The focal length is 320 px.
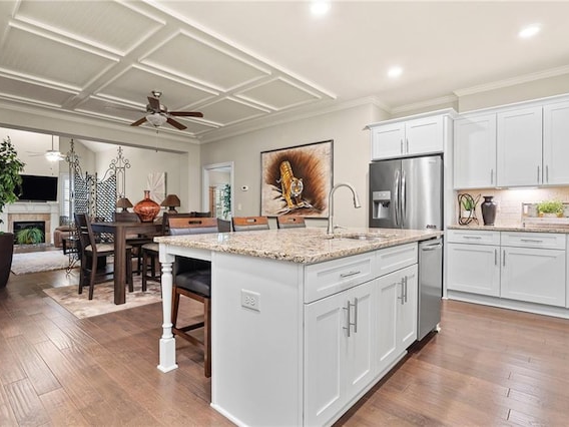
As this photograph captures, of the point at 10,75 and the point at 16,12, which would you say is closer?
the point at 16,12

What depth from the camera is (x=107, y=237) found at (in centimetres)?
608

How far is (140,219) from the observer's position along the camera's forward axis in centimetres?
428

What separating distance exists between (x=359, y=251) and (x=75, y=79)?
4.08 m

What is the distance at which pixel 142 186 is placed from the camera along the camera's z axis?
29.4ft

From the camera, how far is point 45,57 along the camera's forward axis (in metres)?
3.24

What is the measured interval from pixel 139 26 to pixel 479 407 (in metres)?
3.67

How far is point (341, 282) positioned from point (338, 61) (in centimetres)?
281

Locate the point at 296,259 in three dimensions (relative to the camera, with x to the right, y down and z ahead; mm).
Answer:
(45, 181, 1262)

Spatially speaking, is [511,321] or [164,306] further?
[511,321]

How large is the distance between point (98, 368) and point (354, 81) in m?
3.91

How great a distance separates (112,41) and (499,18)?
3428 millimetres

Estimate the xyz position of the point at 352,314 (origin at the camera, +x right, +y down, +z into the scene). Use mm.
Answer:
(329, 493, 1564)

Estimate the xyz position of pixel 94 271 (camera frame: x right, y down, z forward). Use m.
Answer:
(-2.21, 0.67, 3.63)

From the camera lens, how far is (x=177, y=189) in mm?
7479

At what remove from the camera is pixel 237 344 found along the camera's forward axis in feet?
5.10

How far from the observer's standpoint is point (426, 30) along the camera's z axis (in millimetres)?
2876

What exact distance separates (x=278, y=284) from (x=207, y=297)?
0.77 metres

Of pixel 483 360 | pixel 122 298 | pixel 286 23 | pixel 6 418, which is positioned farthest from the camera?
pixel 122 298

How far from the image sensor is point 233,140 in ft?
21.2

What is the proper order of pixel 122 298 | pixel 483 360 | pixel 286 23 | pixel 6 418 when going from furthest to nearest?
1. pixel 122 298
2. pixel 286 23
3. pixel 483 360
4. pixel 6 418

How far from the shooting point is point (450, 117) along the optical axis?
13.1 ft
